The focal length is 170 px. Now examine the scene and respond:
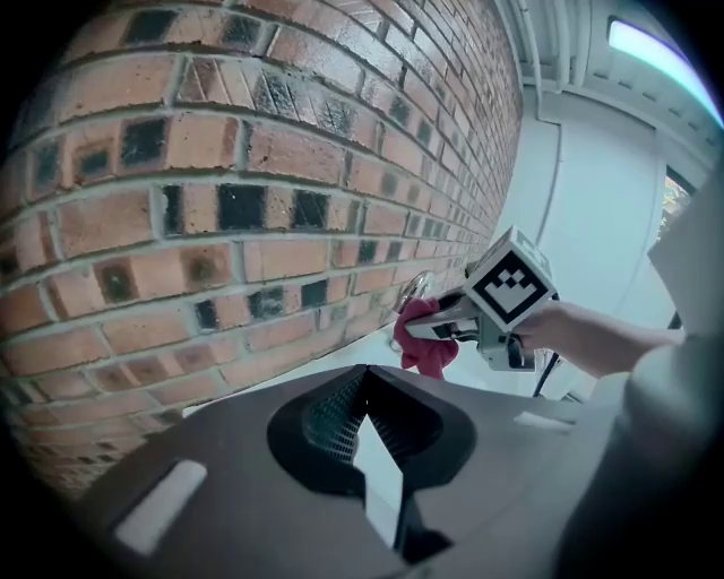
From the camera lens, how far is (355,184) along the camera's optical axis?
0.210 m

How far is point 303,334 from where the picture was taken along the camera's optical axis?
10.90 inches

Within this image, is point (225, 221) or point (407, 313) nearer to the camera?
point (225, 221)

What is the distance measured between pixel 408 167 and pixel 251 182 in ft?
0.812

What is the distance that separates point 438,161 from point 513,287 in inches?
12.83

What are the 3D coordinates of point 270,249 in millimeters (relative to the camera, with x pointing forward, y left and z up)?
(177, 105, 42)

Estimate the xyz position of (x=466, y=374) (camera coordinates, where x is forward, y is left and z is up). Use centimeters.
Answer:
(49.1, -34.9, -30.1)

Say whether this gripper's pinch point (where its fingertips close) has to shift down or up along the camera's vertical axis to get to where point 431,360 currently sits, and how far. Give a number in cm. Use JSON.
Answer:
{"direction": "down", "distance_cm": 4.9}

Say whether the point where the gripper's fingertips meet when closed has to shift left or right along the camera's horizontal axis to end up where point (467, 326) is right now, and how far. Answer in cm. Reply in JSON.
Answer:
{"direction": "right", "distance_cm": 10.7}

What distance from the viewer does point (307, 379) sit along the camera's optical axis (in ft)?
0.287

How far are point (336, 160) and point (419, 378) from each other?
0.230 meters

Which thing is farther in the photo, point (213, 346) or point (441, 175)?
point (441, 175)

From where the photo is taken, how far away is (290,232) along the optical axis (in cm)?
18.4

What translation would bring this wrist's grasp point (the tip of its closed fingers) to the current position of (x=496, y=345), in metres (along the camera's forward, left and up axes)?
(0.036, -0.130, -0.008)

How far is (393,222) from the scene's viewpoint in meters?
0.298

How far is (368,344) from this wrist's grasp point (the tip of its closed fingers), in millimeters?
325

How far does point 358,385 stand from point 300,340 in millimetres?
216

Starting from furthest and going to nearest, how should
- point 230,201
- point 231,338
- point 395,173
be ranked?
point 395,173 → point 231,338 → point 230,201

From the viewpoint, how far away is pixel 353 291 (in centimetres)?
31.4

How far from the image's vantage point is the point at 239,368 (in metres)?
0.211

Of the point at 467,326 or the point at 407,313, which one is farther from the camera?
the point at 407,313

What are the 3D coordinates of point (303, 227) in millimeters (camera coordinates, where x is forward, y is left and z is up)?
(193, 72, 71)

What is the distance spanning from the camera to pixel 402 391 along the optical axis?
0.244 ft

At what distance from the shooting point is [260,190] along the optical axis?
0.141 m

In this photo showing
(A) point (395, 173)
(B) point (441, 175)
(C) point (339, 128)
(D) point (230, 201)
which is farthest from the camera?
(B) point (441, 175)

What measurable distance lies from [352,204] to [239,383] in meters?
0.334

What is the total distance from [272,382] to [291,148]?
35.1 centimetres
